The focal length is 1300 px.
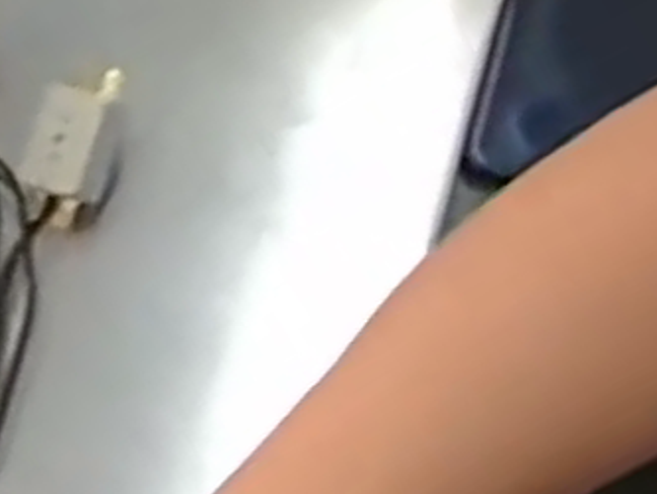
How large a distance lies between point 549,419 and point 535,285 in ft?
0.118

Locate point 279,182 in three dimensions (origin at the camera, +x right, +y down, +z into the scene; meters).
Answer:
(-0.019, -0.024, 0.491)

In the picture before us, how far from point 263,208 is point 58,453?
118mm

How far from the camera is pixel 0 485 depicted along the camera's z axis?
44.4 cm

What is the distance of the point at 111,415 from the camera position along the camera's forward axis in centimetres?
46.6

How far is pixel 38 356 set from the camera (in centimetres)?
46.2

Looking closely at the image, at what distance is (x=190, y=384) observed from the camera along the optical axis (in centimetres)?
47.8

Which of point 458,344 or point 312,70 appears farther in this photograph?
point 312,70

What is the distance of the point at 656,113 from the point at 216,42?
189 millimetres

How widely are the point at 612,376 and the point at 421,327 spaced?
0.052 metres

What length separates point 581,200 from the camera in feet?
1.179

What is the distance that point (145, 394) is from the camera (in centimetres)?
47.3

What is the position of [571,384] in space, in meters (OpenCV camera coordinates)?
(0.064, 0.036, 0.349)

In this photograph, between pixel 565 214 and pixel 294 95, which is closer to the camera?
pixel 565 214

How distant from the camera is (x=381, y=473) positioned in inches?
13.17

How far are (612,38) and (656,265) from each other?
18.6 centimetres

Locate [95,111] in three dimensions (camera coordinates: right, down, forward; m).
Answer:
(-0.082, -0.048, 0.454)

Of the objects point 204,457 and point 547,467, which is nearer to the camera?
point 547,467

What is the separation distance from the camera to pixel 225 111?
0.492m

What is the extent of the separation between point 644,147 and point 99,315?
8.24 inches

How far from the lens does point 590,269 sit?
35.5cm
